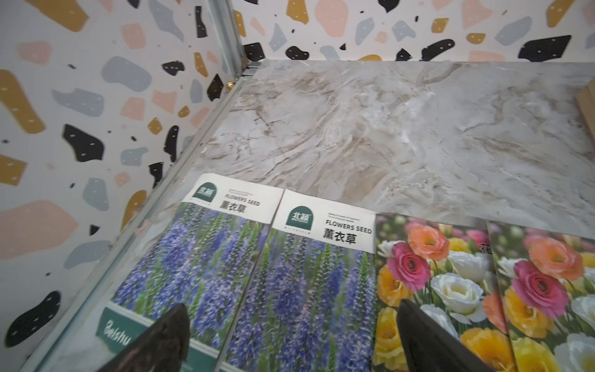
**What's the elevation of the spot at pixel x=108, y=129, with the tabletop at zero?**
2 inches

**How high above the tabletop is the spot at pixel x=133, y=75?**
3 inches

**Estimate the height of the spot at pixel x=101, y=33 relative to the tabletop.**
5 inches

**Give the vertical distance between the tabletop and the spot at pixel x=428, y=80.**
0 inches

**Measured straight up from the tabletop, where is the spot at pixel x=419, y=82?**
0 inches

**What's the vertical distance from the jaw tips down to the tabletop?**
3 inches

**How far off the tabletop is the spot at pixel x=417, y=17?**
2 inches

